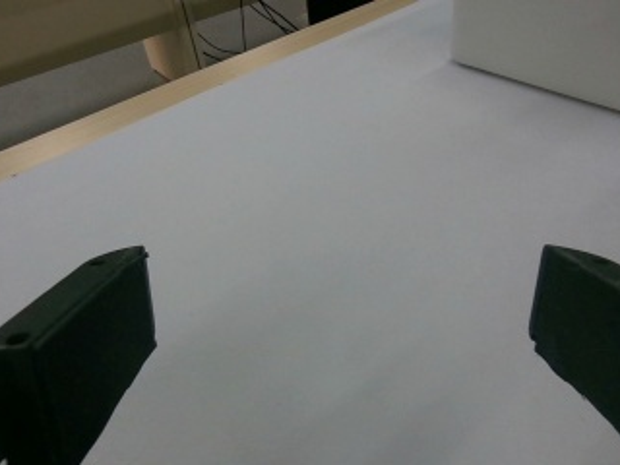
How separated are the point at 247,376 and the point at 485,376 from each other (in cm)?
10.9

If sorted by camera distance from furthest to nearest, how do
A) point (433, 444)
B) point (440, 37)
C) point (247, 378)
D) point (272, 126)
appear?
point (440, 37)
point (272, 126)
point (247, 378)
point (433, 444)

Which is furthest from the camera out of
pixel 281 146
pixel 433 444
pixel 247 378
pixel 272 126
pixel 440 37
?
pixel 440 37

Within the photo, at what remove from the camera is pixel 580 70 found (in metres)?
0.324

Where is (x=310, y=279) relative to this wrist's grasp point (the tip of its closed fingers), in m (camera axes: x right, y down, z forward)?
(-0.009, 0.019, 0.123)

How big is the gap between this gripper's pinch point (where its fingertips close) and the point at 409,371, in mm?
105

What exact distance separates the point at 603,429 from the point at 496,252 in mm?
99

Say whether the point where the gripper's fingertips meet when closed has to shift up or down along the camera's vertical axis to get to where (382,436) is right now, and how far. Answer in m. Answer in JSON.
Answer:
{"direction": "down", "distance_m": 0.078}

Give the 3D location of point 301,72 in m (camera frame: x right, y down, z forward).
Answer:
(-0.009, -0.162, 0.426)

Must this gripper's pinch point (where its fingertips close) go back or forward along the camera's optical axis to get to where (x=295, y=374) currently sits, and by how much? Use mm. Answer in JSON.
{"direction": "forward", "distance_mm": 83}

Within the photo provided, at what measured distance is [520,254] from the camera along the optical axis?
238 millimetres

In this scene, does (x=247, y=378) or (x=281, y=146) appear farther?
(x=281, y=146)

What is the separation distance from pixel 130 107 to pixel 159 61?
1.812 m

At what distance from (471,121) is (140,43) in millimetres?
2537

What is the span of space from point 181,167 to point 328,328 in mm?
184

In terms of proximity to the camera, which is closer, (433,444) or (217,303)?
(433,444)

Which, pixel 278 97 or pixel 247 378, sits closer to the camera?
pixel 247 378

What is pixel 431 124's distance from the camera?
0.339 metres

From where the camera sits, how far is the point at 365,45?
1.517 ft

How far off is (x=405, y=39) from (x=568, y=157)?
24.6 centimetres

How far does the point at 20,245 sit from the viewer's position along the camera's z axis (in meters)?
0.274

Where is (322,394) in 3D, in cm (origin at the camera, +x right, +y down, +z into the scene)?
(0.6, 7.3, 18.9)

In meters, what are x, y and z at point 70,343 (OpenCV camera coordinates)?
(-0.038, 0.018, 0.066)

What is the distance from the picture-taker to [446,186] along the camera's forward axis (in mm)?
284

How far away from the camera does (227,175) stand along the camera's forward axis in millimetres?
313

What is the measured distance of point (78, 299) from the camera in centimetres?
7.0

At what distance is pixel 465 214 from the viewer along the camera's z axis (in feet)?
0.865
